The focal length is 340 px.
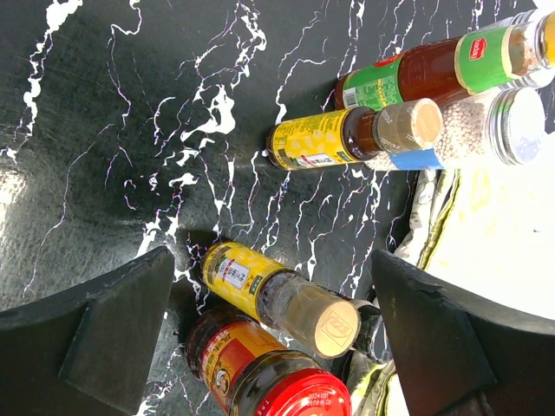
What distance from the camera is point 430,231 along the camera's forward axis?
0.382m

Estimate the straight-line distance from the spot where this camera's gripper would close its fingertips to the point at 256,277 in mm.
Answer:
61

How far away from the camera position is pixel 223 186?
0.945ft

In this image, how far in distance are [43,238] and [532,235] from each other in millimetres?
597

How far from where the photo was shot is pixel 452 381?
8.3cm

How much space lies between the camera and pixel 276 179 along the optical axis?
1.030 ft

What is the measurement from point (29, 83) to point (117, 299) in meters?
0.198

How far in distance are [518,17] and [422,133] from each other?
6.06 inches

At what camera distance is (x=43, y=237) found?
22.5 cm

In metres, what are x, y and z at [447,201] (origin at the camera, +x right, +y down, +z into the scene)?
(0.191, -0.011, 0.380)

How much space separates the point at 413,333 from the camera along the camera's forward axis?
106 mm

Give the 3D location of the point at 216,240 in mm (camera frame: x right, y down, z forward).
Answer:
(-53, 25, 288)

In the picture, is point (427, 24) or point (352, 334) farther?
point (427, 24)

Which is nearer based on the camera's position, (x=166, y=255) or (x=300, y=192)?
(x=166, y=255)

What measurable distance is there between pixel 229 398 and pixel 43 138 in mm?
205

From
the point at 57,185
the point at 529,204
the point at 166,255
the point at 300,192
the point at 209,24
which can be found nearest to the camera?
the point at 166,255

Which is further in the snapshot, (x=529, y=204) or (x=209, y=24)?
(x=529, y=204)

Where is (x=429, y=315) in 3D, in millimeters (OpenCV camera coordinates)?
(43, 30, 95)

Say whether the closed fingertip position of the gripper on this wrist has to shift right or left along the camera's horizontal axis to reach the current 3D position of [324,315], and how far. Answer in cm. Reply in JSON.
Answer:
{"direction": "right", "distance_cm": 2.3}

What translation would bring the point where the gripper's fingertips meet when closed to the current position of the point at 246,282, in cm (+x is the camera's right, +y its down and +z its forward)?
(-1.8, 2.5, 6.1)

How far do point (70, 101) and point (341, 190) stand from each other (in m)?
0.249

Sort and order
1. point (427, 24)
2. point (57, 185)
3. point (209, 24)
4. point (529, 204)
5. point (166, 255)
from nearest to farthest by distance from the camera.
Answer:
point (166, 255)
point (57, 185)
point (209, 24)
point (427, 24)
point (529, 204)

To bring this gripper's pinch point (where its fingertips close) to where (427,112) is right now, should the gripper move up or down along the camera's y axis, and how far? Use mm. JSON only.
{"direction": "up", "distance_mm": 74}

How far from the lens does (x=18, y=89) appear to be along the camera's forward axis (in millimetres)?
213

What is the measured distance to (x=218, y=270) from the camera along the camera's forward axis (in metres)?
0.246

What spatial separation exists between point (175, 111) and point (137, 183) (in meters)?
0.063

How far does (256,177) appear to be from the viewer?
303 millimetres
